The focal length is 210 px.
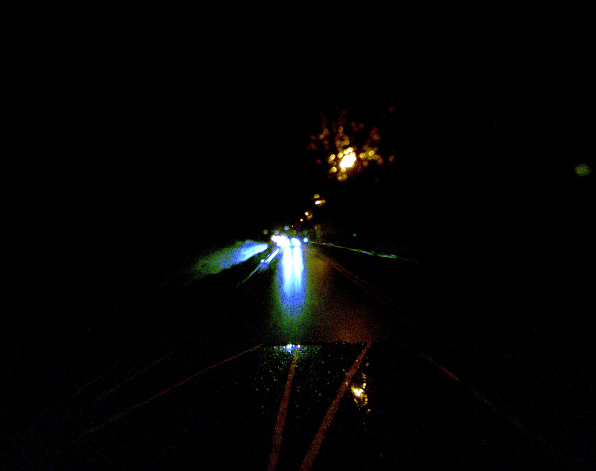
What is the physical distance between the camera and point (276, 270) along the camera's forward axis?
1038 centimetres

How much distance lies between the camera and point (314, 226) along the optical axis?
220ft

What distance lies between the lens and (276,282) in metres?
7.78

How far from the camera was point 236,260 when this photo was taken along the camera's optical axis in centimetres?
1069

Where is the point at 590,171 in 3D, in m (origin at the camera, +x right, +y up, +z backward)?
(7.07, 1.60, -5.08)

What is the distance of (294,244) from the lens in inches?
1213

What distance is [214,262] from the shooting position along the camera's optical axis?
26.1ft

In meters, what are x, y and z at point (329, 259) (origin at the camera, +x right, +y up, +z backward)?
(1.93, -1.41, -13.41)

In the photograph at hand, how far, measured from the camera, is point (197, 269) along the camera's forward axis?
259 inches

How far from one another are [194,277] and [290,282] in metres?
3.16

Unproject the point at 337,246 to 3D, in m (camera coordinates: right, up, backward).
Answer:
(4.95, -1.08, -26.81)

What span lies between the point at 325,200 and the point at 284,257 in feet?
21.7

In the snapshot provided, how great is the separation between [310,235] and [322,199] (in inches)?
2169

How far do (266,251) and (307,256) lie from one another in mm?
6841

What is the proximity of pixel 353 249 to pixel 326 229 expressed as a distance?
21701 mm

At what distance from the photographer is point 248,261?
43.0 ft

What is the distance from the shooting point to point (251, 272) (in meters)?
9.00
